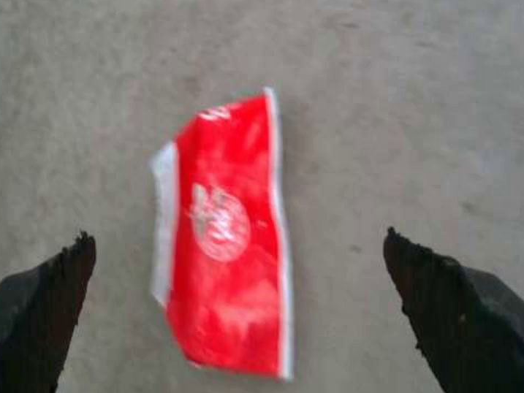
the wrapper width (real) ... 94 millimetres
